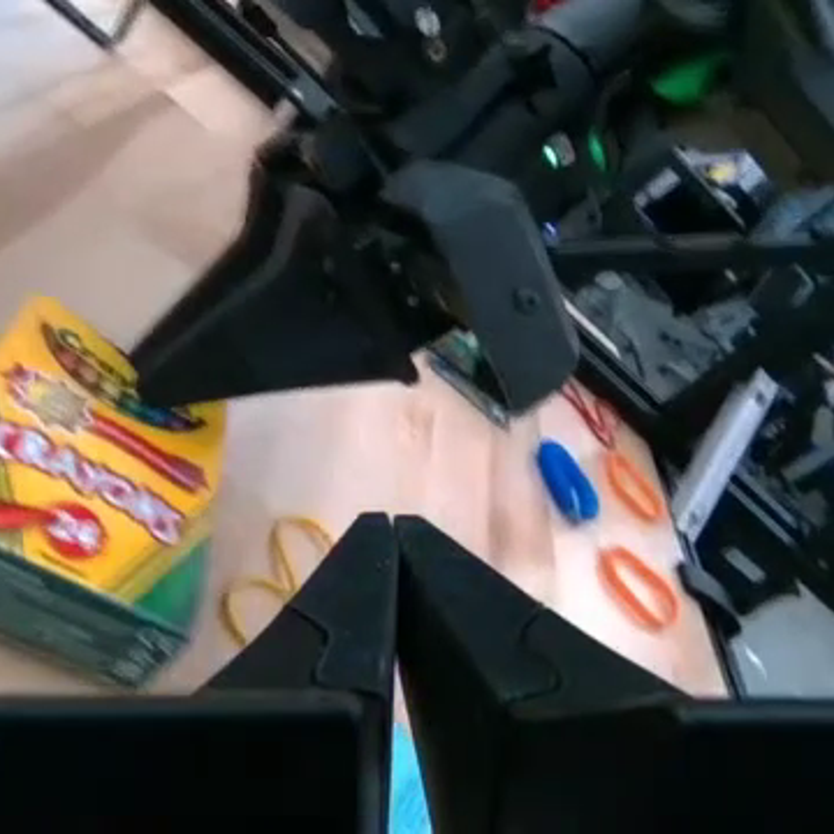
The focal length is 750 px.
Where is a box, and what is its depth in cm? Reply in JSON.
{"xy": [49, 529], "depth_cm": 17.7}
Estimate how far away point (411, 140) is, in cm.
20.6
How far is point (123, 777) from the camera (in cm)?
3.5
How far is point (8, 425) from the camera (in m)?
0.188
